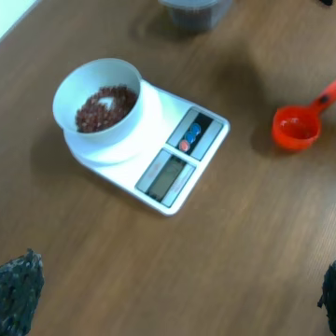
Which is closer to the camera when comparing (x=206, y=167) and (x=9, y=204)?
(x=206, y=167)

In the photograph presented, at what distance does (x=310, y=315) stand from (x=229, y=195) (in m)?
0.160

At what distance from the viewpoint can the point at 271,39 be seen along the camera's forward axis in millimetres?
482

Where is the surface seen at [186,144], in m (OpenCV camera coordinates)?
(0.025, -0.031, 0.408)

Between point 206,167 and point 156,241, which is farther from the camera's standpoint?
point 206,167

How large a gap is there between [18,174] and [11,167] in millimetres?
20

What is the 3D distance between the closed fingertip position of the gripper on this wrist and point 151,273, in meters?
0.286

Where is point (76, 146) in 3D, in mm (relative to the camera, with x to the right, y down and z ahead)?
(-125, -30, 423)

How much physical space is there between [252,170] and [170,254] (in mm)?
150

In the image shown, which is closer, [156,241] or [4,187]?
[156,241]

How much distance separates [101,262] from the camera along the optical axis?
384mm

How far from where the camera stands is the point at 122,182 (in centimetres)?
40.2

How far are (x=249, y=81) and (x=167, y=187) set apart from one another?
210 mm

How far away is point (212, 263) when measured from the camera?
0.354m

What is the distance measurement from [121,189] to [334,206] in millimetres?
273

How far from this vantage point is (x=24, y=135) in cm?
50.6

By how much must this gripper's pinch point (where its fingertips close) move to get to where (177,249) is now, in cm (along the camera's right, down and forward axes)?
(0.7, 6.6, 27.5)

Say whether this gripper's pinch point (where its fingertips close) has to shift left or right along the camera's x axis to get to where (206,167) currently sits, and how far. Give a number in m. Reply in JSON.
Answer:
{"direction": "right", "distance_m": 0.047}

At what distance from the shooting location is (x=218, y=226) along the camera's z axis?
1.216 feet

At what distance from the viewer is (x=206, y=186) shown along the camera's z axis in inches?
15.62

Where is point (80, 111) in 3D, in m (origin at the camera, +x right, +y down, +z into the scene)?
(-0.121, -0.079, 0.434)

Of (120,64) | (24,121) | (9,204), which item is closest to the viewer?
(120,64)

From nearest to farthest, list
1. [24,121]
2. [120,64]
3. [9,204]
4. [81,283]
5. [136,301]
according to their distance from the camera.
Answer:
[136,301], [81,283], [120,64], [9,204], [24,121]

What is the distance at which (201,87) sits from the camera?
47.0cm

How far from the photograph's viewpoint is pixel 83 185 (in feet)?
1.441

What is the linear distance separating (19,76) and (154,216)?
0.386 metres

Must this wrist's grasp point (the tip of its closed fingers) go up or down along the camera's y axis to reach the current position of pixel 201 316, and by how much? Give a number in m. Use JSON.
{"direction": "down", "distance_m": 0.130}
